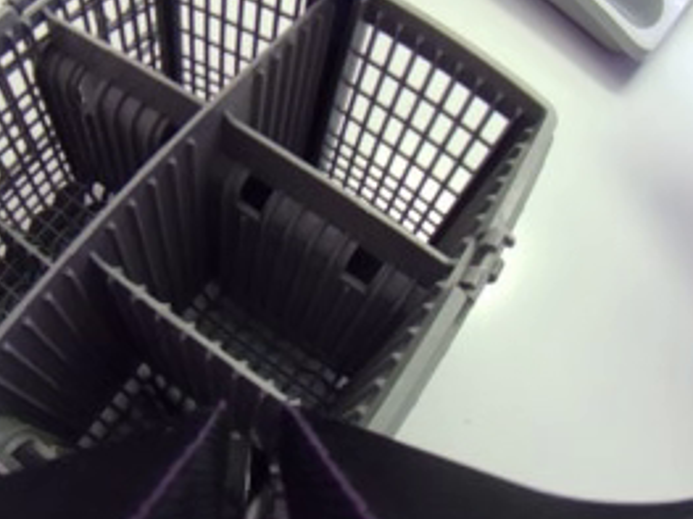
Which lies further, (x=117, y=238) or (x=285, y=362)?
(x=285, y=362)

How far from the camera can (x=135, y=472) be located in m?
0.06

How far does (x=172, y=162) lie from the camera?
0.14 m

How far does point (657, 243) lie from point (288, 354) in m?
0.21

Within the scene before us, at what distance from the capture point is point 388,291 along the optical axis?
175 mm

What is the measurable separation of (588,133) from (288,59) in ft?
0.73

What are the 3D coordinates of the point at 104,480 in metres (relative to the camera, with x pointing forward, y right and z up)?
(0.058, -0.026, -0.024)

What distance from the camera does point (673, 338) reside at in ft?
0.92

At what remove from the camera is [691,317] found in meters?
0.29

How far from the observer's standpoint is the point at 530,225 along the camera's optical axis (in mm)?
288

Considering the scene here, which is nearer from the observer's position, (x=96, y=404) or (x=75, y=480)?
(x=75, y=480)

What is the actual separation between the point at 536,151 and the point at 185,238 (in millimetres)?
108

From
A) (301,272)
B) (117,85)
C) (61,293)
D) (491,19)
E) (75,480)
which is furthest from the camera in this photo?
(491,19)

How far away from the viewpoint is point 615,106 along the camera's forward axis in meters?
0.34

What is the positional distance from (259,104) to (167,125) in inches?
1.12

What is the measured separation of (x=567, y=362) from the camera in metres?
0.26

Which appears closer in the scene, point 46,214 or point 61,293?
point 61,293

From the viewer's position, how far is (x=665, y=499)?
24.6 cm

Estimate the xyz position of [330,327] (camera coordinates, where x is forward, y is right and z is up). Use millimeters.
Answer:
(207, -5, -24)

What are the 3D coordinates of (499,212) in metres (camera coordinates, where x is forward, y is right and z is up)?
(0.152, 0.040, 0.012)

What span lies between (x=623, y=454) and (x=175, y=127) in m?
0.24

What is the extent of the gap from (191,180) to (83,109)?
1.93 inches

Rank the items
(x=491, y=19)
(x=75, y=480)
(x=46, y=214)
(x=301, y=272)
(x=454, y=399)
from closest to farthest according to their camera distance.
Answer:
(x=75, y=480), (x=301, y=272), (x=46, y=214), (x=454, y=399), (x=491, y=19)
